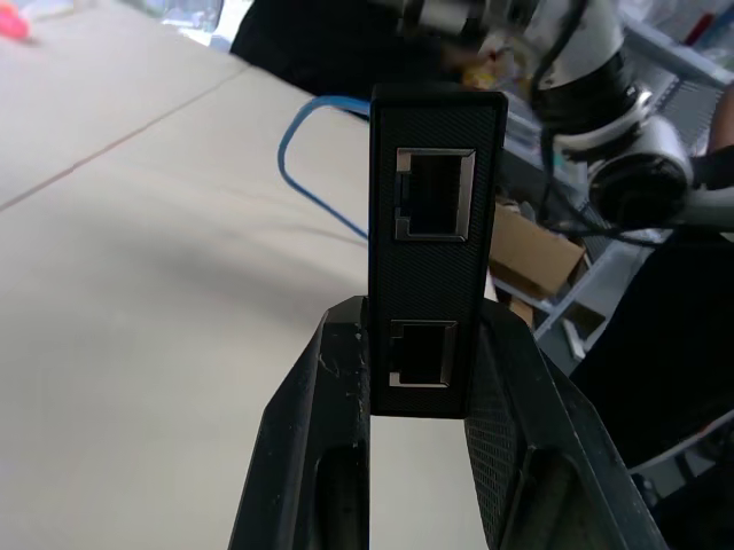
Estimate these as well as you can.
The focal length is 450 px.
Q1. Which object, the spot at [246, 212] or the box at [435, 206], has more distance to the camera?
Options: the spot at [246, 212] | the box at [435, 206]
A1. the spot at [246, 212]

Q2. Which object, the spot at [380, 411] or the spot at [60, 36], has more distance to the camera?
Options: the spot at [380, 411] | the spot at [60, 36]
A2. the spot at [60, 36]

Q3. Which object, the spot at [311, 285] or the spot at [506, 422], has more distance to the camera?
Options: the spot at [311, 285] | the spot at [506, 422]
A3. the spot at [311, 285]

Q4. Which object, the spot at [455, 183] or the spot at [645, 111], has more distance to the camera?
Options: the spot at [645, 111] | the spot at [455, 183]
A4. the spot at [645, 111]

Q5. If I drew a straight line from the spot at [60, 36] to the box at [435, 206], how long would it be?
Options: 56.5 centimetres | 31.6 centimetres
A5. 56.5 centimetres

